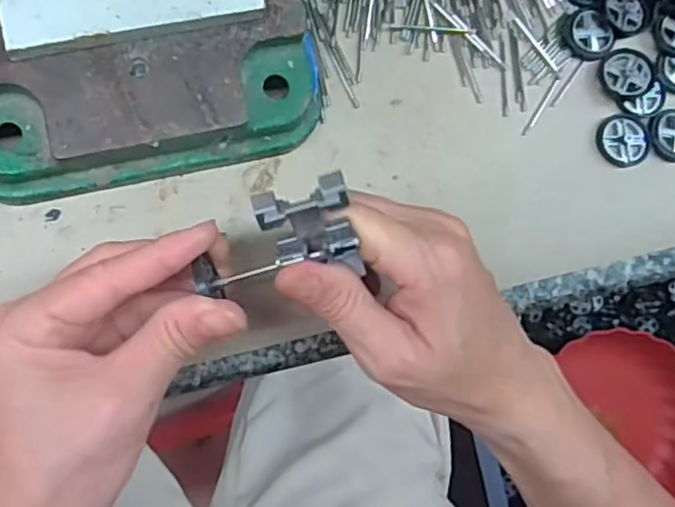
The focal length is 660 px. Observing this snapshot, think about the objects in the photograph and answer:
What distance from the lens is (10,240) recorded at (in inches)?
11.08

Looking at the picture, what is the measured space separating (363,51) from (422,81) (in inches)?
1.34

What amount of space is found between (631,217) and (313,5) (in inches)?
7.80

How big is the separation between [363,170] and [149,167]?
4.19 inches

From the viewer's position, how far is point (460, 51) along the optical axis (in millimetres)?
349

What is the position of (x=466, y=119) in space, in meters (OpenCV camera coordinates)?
(0.064, -0.069, 0.348)

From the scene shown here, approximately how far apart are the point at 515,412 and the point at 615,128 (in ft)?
0.58

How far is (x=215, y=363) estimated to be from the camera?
304 millimetres

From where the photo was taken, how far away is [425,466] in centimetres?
51.6

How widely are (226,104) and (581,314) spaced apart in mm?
665

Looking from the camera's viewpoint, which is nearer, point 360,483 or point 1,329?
point 1,329

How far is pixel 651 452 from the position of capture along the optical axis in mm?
875

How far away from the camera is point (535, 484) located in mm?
293

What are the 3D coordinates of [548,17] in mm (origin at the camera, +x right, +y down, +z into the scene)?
(109, -125, 363)

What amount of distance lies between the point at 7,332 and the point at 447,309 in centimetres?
15.3

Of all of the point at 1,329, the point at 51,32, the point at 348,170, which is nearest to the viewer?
the point at 1,329

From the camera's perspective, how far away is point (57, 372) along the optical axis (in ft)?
0.68

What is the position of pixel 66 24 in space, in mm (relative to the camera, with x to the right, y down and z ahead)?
(-108, -91, 245)

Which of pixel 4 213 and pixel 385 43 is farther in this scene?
pixel 385 43

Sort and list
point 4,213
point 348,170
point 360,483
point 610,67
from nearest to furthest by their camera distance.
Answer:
point 4,213, point 348,170, point 610,67, point 360,483

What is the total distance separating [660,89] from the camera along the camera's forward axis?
0.37 m

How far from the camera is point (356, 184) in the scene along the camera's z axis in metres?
0.33

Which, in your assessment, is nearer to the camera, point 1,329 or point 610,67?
point 1,329
